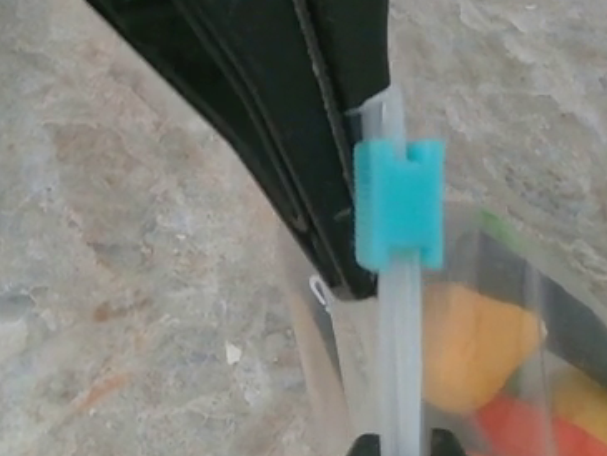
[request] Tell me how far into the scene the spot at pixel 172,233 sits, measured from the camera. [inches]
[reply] 15.6 in
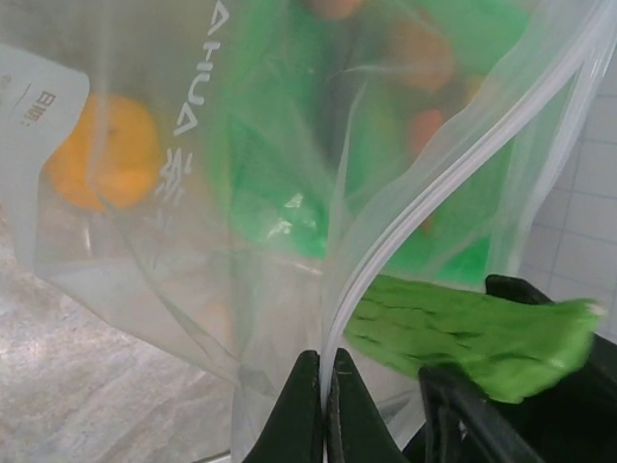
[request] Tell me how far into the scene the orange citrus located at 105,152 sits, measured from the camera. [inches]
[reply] 12.7 in
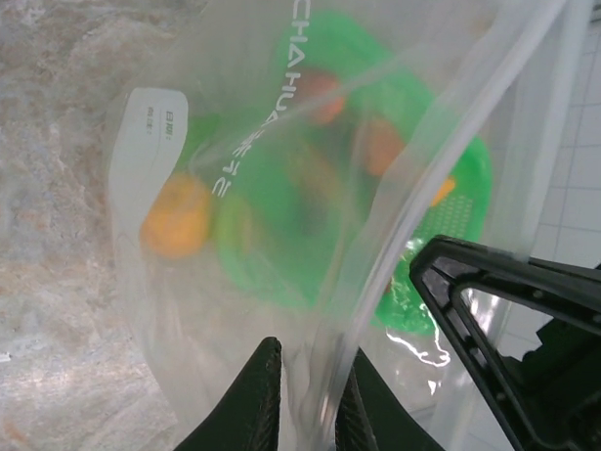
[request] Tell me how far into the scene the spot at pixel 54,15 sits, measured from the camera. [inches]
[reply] 11.7 in
